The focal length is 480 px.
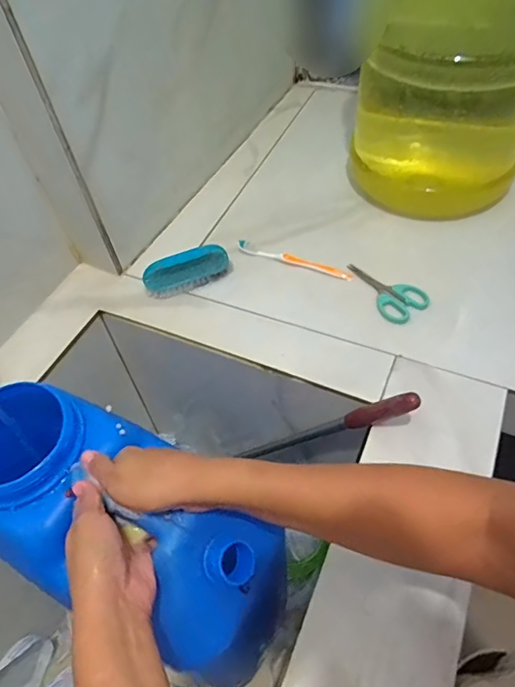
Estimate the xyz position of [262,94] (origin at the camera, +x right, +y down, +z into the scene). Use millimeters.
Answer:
(9, -458, 877)

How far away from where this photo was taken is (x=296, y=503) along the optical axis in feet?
1.09

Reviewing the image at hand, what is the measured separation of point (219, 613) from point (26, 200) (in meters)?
0.53

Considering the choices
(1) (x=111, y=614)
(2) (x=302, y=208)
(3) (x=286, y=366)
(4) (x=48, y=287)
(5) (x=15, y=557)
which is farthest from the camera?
(2) (x=302, y=208)

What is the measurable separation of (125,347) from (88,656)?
0.49 meters

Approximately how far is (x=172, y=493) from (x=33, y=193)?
463 mm

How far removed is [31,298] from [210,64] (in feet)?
1.45

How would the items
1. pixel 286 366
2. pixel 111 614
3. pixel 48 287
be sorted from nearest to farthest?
pixel 111 614 < pixel 286 366 < pixel 48 287

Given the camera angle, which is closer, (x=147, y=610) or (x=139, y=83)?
(x=147, y=610)

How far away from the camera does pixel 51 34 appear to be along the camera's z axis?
498 millimetres

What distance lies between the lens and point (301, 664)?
1.368 ft

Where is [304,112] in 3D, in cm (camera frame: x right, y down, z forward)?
(8.8, -43.3, 89.4)

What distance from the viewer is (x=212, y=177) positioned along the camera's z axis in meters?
0.81

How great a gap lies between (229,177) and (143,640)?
27.26 inches

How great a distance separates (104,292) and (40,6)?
0.33 metres

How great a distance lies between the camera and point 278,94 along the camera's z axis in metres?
0.94

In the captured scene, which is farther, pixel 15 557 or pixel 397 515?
pixel 15 557

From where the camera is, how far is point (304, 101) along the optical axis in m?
0.93

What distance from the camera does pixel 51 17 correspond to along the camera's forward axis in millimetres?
491

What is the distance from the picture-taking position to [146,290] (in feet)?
2.21

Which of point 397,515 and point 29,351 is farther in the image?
point 29,351

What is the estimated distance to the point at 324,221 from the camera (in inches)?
29.86

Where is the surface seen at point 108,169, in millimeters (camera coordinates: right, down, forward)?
(-193, -225, 616)
